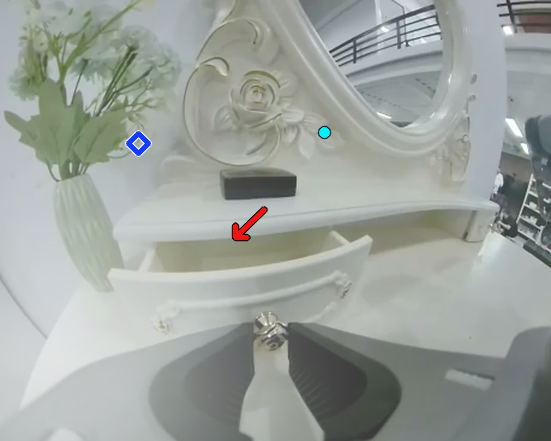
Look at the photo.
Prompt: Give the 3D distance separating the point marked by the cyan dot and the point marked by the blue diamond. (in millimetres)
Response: 239

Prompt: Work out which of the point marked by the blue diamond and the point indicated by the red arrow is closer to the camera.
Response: point indicated by the red arrow

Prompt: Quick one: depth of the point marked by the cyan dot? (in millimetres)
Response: 246

